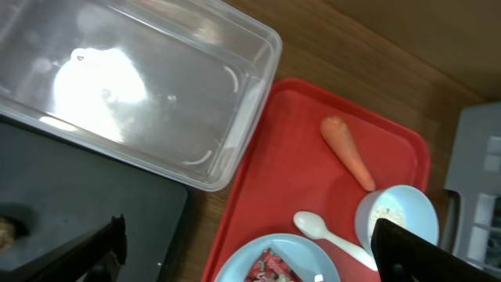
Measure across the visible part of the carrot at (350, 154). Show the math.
Actual size: about 13.2 cm
Edge pixels: (326, 118), (374, 189)
Size in pixels = sqrt((374 - 326)^2 + (189 - 118)^2) = 86 px
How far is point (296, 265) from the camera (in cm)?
35.0
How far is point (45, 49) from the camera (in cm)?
31.0
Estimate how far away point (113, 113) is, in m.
0.319
